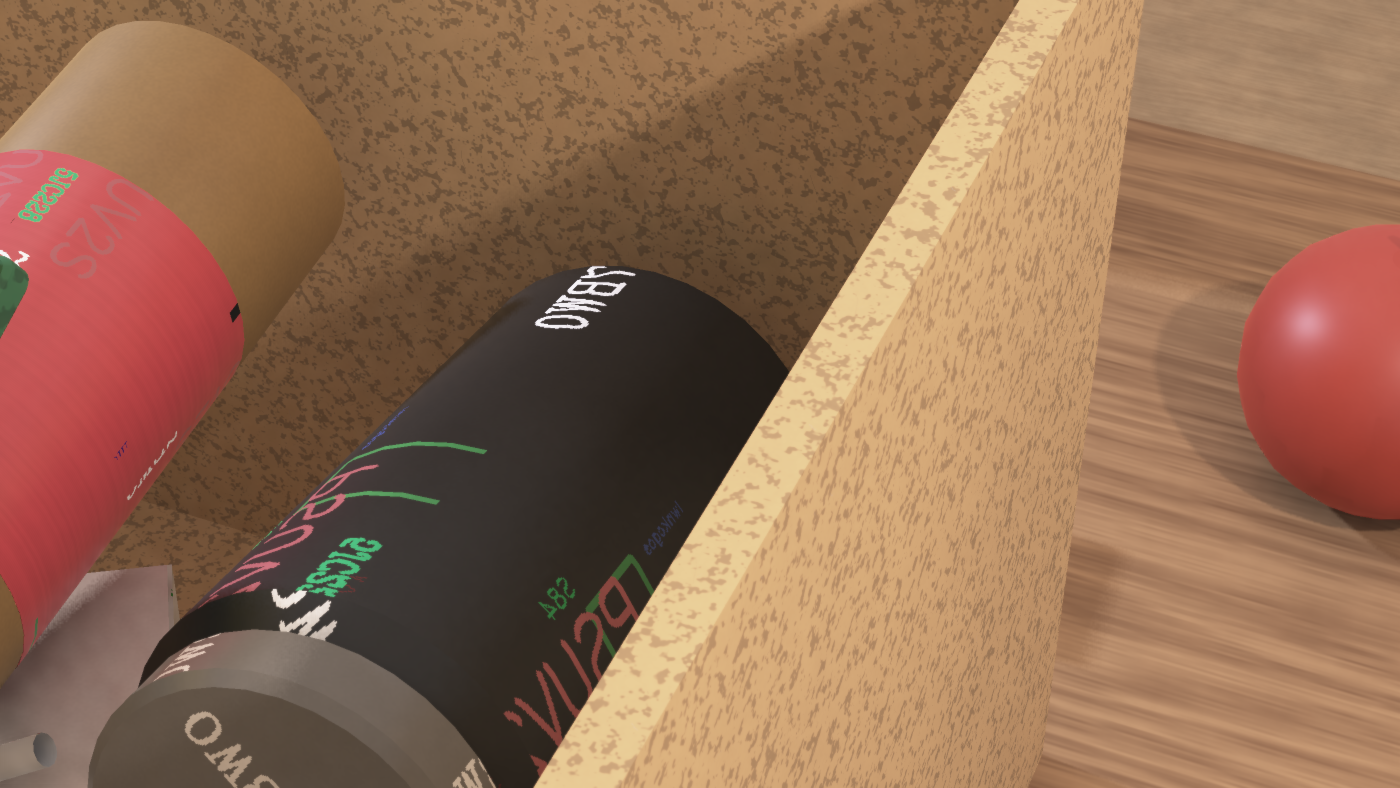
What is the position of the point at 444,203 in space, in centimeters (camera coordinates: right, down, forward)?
(-5.2, -3.9, 56.6)

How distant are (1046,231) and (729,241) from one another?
10.2cm

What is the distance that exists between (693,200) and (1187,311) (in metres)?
0.230

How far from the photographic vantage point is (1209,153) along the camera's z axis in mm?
785

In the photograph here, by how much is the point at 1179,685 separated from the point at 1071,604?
0.111 feet

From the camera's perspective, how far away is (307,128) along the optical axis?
517mm

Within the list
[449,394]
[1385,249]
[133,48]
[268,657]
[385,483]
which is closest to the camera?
[268,657]

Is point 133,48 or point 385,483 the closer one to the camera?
point 385,483

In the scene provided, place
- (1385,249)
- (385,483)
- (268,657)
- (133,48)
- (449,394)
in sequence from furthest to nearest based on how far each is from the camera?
(1385,249) → (133,48) → (449,394) → (385,483) → (268,657)

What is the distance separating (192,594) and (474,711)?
24.4 centimetres

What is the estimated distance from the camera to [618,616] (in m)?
0.440

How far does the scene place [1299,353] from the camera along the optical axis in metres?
0.635

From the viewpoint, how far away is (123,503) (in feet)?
1.570

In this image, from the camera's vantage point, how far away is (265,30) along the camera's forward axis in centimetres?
55.6

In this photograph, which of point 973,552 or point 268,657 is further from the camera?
point 973,552

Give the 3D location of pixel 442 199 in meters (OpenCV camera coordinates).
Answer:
(-0.053, -0.040, 0.565)

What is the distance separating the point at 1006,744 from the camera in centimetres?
55.5

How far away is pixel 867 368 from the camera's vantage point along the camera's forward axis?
1.186ft

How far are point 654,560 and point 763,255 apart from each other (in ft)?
0.344

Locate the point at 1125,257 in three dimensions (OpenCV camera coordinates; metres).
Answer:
(0.115, -0.037, 0.747)

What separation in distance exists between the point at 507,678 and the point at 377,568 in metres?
0.026

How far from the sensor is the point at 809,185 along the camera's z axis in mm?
526

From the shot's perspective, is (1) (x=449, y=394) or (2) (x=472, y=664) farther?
(1) (x=449, y=394)
